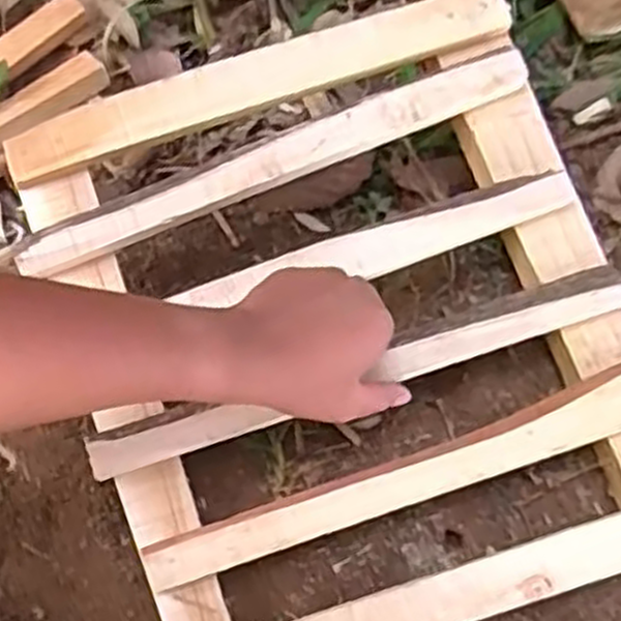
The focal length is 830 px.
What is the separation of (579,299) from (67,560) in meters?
0.420

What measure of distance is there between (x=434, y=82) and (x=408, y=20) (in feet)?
0.199

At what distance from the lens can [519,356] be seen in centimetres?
69.1

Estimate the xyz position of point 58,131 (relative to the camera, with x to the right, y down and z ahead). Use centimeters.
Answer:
(-19.4, -13.2, 65.0)

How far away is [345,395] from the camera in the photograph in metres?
0.559

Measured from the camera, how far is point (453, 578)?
0.578 m

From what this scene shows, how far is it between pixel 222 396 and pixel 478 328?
0.714 ft

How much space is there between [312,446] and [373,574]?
0.353 ft

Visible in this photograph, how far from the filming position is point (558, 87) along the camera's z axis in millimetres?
800

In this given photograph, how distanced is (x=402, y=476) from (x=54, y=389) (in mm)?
273

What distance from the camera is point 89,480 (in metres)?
0.618

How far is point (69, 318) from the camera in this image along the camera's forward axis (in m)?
0.443

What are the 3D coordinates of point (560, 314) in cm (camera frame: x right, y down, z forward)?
(17.4, 0.9, 64.5)

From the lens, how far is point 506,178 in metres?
0.693

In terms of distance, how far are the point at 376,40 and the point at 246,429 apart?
0.314 meters

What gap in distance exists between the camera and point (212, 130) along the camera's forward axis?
0.847 m

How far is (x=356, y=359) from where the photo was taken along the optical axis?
21.52 inches

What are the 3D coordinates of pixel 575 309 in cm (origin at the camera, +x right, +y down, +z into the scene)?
(18.5, 0.6, 64.7)
